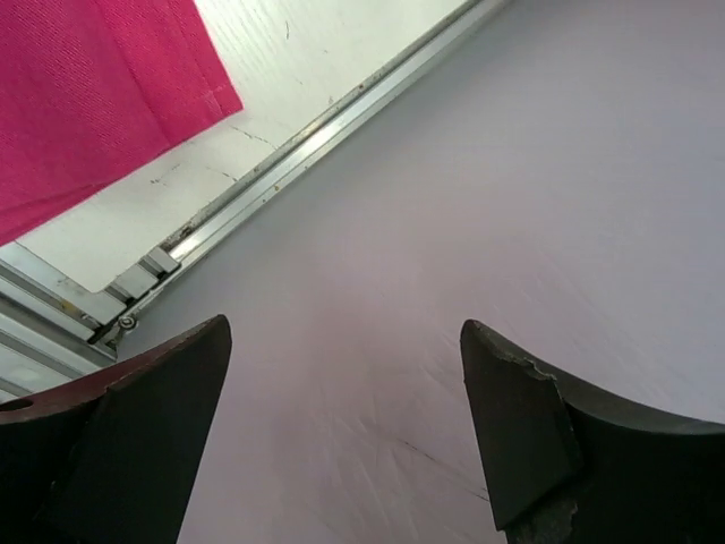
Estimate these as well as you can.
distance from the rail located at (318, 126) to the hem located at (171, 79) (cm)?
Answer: About 10.2 centimetres.
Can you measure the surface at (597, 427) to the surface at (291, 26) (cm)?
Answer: Looks like 26.9 centimetres.
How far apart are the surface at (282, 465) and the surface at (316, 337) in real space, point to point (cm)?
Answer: I'd say 7.0 centimetres.
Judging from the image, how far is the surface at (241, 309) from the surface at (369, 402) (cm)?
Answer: Straight line: 12.7 centimetres.
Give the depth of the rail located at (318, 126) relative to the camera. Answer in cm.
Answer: 31.2 centimetres.
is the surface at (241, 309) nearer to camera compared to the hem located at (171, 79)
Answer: no
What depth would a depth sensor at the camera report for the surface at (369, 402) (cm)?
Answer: 21.2 centimetres, roughly.
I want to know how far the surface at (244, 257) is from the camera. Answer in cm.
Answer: Approximately 32.3 centimetres.
